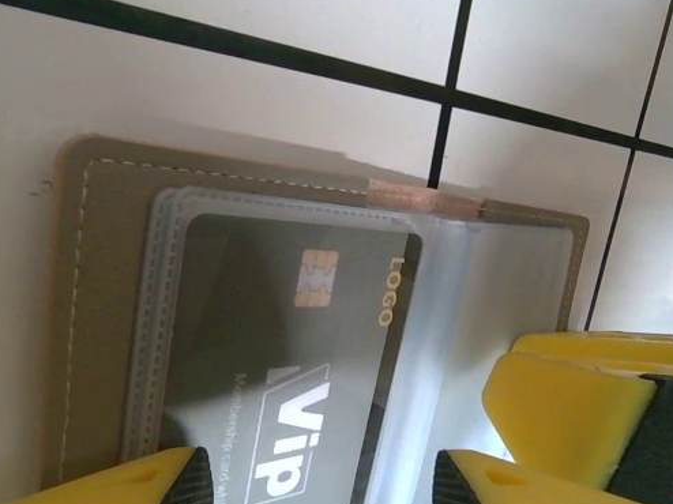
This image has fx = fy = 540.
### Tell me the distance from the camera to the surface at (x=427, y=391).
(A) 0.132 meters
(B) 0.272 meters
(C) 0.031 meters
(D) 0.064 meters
A

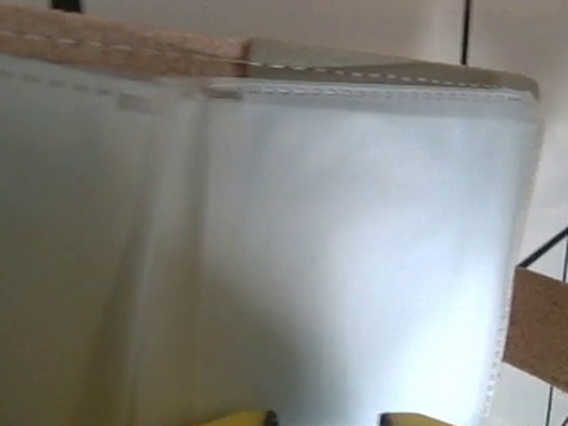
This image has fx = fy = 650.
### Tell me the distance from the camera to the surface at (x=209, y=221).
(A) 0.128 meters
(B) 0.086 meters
B

